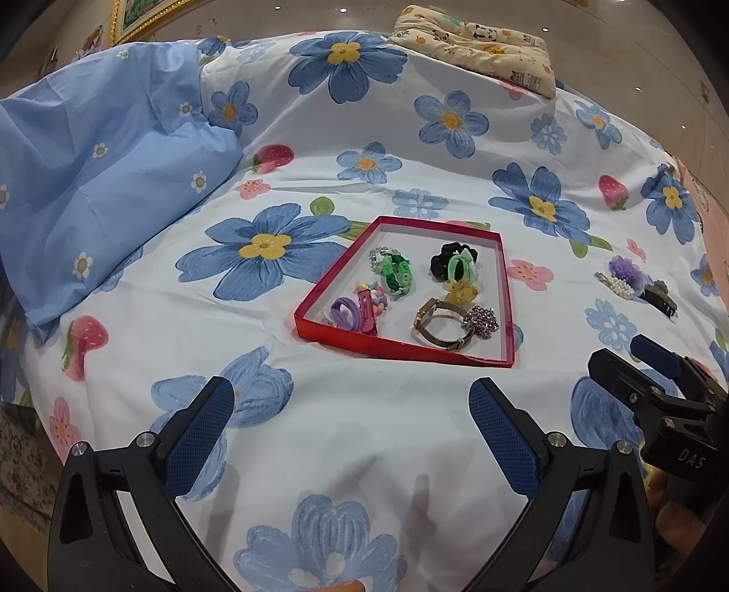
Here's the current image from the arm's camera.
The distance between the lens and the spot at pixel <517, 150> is 52 cm.
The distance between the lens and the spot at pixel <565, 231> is 46 cm.
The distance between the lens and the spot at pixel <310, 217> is 49 cm.
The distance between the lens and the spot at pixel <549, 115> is 46 cm.
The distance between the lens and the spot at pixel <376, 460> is 14 cm.
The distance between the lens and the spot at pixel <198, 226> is 47 cm.
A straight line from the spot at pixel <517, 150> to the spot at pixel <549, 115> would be 16 cm long.
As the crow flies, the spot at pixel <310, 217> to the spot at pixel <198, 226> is 22 cm.
